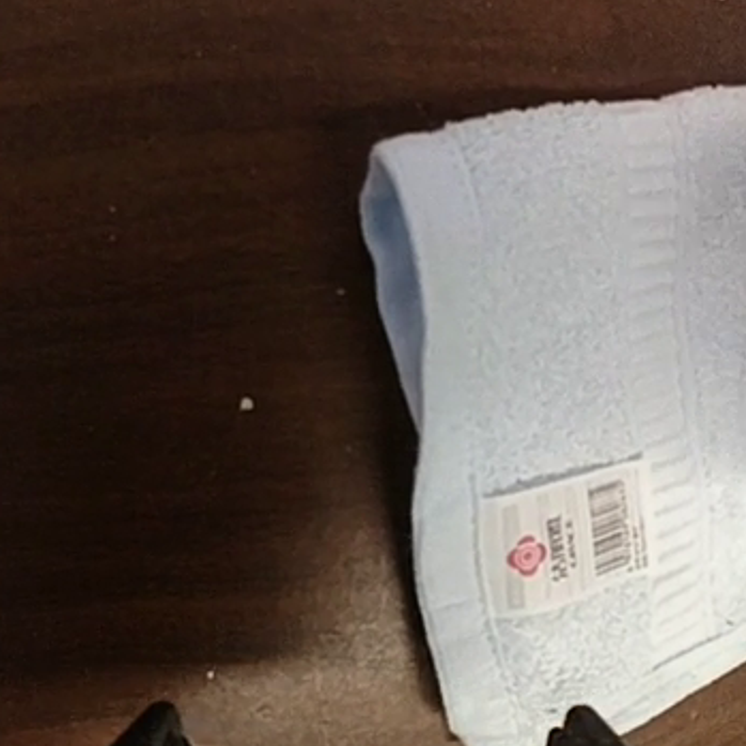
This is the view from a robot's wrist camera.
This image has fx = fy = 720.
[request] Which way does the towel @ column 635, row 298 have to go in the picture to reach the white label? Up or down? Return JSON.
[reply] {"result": "down"}
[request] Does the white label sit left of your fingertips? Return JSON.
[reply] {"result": false}
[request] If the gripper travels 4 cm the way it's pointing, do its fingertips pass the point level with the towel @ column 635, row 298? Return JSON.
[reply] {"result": false}
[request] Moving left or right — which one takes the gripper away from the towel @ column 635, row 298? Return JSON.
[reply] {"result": "left"}
